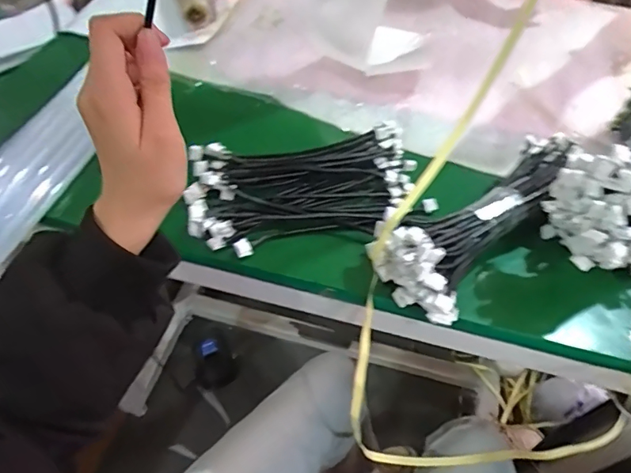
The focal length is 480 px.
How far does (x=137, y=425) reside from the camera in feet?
3.508

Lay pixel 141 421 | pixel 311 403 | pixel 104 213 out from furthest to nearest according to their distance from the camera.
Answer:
pixel 141 421 → pixel 311 403 → pixel 104 213

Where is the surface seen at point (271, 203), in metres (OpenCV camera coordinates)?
(-0.042, -0.032, 0.462)

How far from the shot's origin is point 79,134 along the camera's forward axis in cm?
51.3

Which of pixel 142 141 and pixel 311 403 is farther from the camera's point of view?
pixel 311 403

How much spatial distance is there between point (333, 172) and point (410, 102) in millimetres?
147

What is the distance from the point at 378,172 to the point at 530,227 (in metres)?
0.154

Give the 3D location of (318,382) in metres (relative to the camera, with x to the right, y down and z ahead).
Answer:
(0.004, 0.190, 0.626)

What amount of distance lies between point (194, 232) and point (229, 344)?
0.832m

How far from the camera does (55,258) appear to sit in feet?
1.055

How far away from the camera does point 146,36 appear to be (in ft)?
0.874

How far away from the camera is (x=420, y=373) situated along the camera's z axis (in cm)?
110.9

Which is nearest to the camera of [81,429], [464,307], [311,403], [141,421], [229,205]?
[81,429]

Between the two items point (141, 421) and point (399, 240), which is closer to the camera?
point (399, 240)

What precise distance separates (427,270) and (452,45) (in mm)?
401

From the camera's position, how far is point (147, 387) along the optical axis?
3.572 ft

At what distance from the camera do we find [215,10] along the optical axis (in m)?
0.683

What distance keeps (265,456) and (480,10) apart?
0.709 meters

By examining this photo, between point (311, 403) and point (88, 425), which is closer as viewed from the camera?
point (88, 425)

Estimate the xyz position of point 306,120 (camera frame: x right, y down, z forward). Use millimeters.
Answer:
(-10, -133, 551)

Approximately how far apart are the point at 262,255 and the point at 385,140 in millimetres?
187

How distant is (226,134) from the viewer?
52.5 cm

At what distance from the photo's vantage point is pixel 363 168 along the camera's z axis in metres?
0.491
